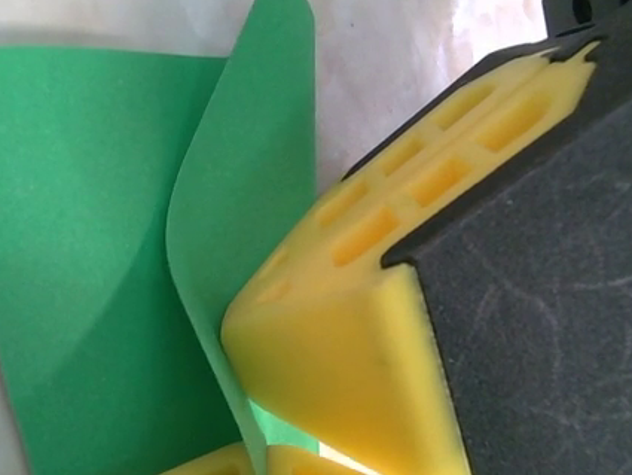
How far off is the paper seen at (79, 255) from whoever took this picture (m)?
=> 0.078
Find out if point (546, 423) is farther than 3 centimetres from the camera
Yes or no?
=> Yes.
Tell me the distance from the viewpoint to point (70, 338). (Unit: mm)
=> 76
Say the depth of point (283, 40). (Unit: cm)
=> 11.1
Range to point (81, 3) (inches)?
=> 3.4
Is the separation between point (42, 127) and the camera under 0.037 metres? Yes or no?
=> No.
